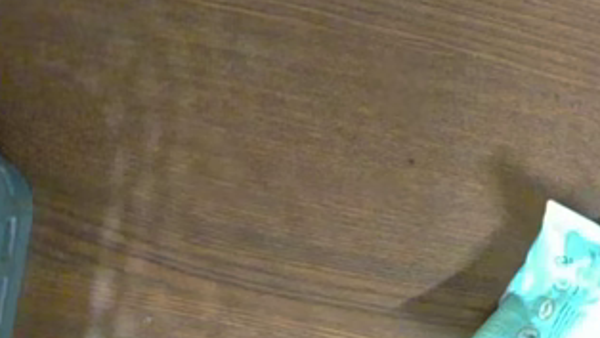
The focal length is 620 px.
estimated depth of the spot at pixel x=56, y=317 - 15.1 in
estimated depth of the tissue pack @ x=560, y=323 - 12.8 in
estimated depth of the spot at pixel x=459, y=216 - 14.6 in
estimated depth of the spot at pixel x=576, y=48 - 14.6 in
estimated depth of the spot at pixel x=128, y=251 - 15.0 in
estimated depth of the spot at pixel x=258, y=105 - 15.0 in
